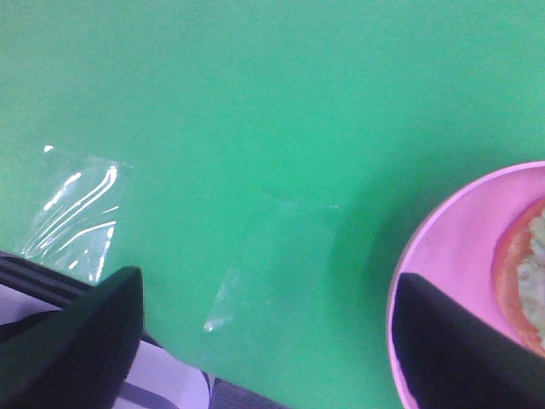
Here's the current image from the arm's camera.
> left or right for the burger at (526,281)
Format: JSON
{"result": "right"}
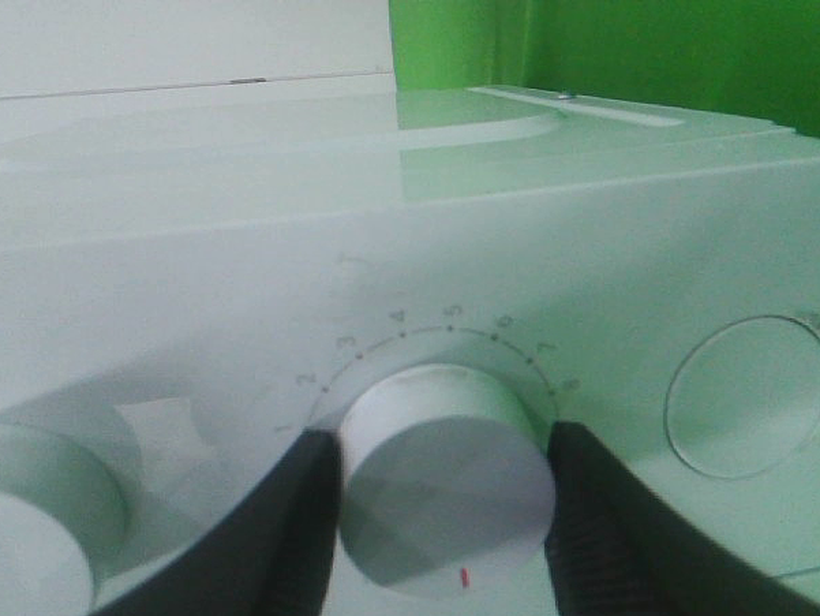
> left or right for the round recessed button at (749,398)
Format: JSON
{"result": "right"}
